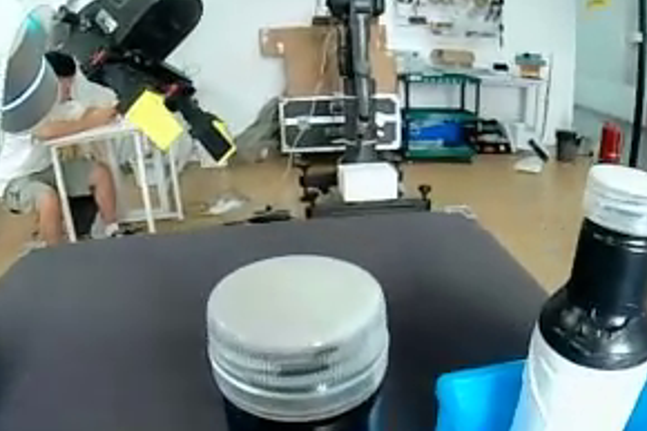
Query: Of the two, the cap at <295, 324> and the bottle at <594, 336>, which one is farther back?
Result: The bottle sits farther back.
Query: What's the cap at <295, 324>'s width in centimeters?
Result: That'd be about 3.7 cm.
